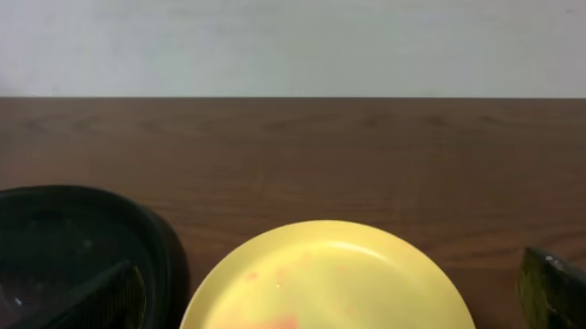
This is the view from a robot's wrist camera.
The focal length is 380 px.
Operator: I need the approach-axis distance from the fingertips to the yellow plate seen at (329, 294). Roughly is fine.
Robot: Around 146 millimetres to go.
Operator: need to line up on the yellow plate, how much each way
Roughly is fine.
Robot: Roughly 7 millimetres to the right and 152 millimetres down.
